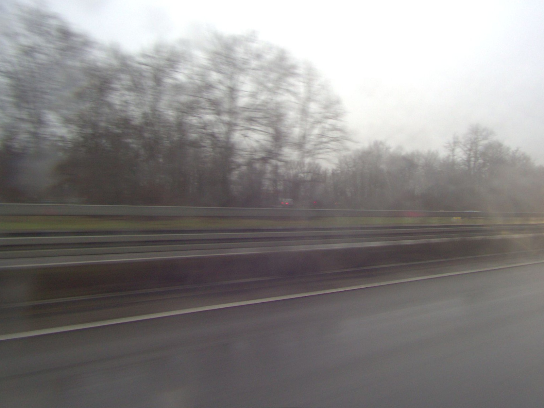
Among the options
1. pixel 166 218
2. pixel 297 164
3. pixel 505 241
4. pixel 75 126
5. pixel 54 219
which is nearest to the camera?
pixel 54 219

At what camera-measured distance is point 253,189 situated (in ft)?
149

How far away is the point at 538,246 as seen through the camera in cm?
1168

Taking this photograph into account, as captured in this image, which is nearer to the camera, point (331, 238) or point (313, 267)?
point (313, 267)

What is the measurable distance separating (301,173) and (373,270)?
28919 mm

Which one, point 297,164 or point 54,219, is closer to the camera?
point 54,219

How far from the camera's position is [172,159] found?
45.0 metres

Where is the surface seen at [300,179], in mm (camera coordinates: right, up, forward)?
(3173, 2538, 36502)

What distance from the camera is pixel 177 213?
659 centimetres

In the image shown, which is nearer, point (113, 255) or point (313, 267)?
point (113, 255)

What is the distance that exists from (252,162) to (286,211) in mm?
19543

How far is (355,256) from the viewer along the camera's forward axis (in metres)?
7.88

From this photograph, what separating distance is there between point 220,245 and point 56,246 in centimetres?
278

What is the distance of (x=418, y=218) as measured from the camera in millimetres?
10435

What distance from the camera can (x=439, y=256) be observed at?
8.99 m

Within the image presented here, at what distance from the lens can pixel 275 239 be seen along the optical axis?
7580 mm

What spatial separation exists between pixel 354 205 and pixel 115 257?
5.78m

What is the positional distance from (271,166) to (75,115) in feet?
49.0

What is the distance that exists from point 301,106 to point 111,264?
571 cm

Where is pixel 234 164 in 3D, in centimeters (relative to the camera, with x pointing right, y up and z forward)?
(-365, 374, 3359)

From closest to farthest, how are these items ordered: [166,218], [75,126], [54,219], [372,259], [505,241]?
[54,219] < [166,218] < [372,259] < [505,241] < [75,126]

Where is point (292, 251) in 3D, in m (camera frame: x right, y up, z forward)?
(0.42, -0.92, 6.78)

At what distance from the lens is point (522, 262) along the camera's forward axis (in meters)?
8.92
